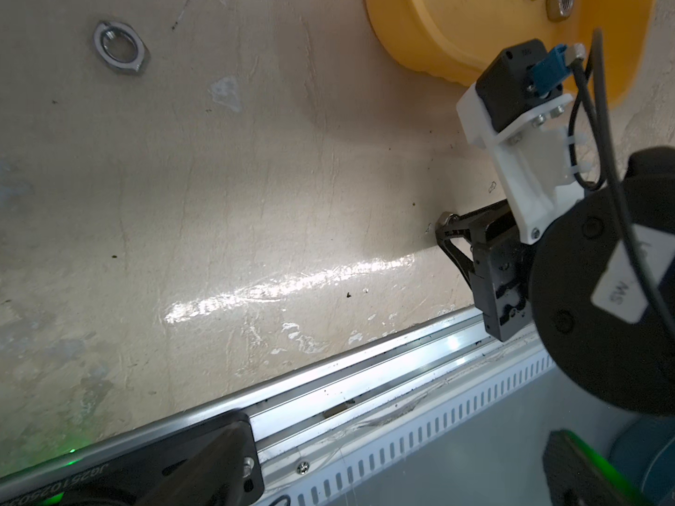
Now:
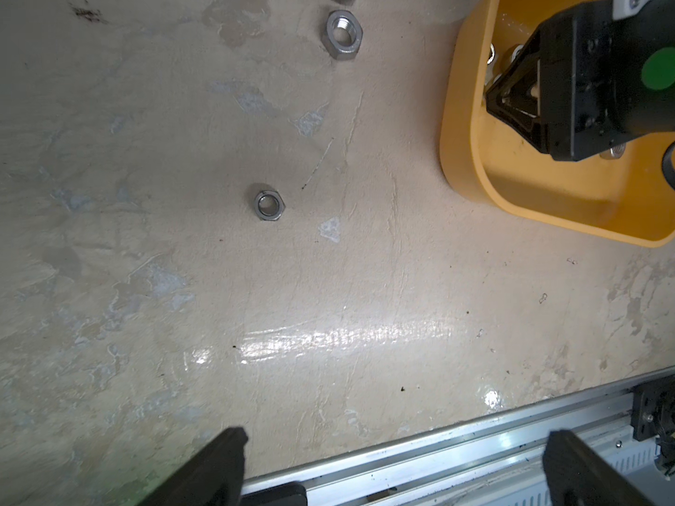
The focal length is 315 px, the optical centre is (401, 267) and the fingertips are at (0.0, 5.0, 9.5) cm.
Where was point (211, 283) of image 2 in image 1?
[55, 168]
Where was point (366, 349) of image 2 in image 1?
[299, 250]
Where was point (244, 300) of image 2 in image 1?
[114, 193]
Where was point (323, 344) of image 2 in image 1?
[242, 246]
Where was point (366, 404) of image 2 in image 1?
[308, 315]
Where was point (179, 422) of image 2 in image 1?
[53, 361]
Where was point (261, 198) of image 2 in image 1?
[104, 34]
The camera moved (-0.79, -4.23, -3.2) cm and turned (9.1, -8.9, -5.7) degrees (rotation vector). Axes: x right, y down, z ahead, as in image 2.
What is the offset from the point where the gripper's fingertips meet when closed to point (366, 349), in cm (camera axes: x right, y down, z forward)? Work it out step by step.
Same point in image 1: (299, 250)
Lens distortion: small, but non-square pixels can throw off triangulation
Depth ≈ 25.5 cm
Right of the camera ≈ -2.8 cm
Down from the camera ≈ 6.2 cm
Offset = (right, down, depth) − fingertips = (-2.8, 6.2, 25.5) − (0.0, 5.0, 9.5) = (-2.8, 1.2, 16.0) cm
Between the fingers? no
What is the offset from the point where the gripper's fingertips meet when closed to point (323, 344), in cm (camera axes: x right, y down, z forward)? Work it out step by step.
Same point in image 1: (242, 246)
Lens distortion: small, but non-square pixels can throw off triangulation
Depth ≈ 24.1 cm
Right of the camera ≈ -6.0 cm
Down from the camera ≈ 5.6 cm
Offset = (right, down, depth) − fingertips = (-6.0, 5.6, 24.1) − (0.0, 5.0, 9.5) = (-6.0, 0.6, 14.6) cm
Between the fingers? no
